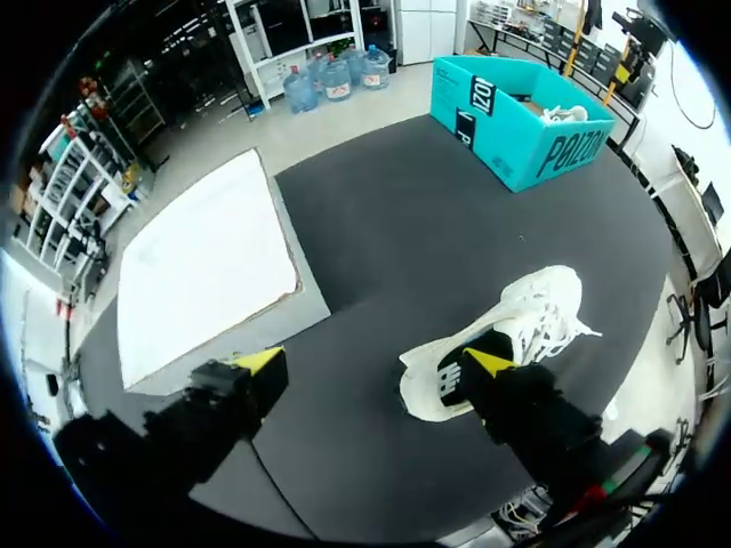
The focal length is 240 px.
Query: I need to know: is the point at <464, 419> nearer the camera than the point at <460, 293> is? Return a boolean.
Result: true
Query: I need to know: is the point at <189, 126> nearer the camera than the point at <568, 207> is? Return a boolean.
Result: false
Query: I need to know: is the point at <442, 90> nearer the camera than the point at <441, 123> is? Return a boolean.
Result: true
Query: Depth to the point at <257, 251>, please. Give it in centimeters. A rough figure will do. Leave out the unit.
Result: 25
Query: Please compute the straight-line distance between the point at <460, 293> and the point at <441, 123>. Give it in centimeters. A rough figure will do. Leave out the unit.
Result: 39
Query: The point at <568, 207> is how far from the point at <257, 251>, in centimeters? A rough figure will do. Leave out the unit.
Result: 54
